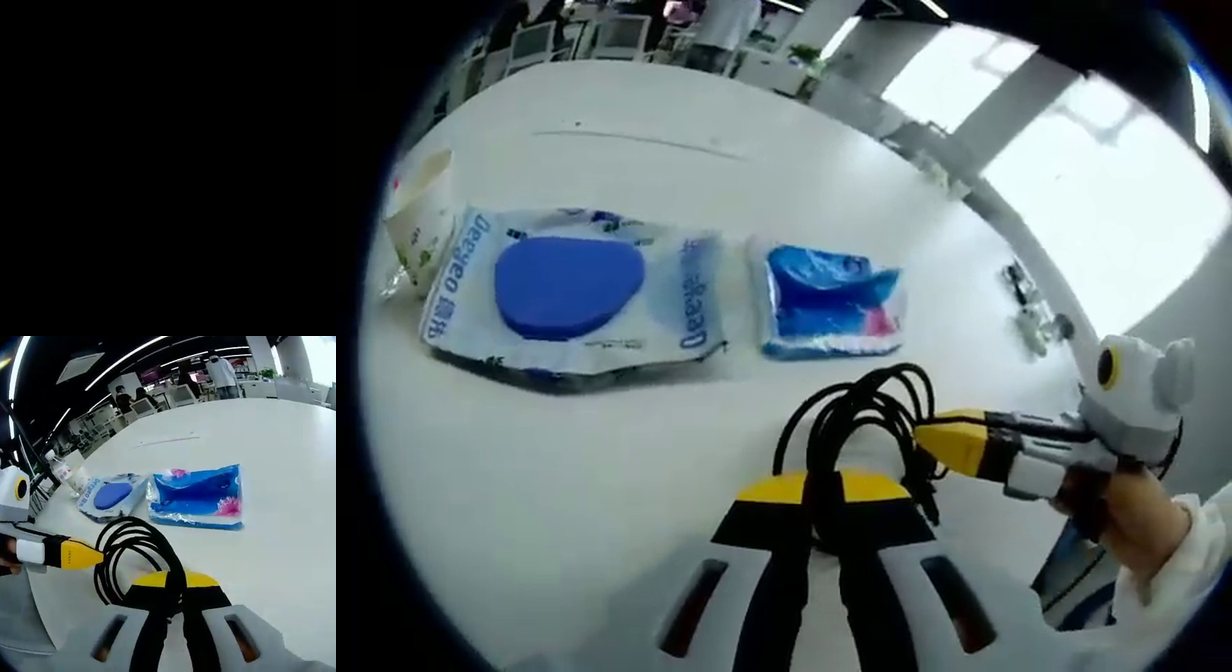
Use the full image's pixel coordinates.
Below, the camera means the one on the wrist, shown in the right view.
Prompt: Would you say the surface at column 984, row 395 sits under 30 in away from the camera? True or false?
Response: True.

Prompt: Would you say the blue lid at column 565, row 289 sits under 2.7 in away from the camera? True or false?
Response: False.

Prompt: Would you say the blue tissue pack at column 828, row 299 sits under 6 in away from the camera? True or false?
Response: False.

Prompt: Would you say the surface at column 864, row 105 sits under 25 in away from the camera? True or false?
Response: False.

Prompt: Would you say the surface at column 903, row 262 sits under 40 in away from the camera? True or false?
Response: True.

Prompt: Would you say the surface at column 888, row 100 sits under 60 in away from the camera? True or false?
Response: False.

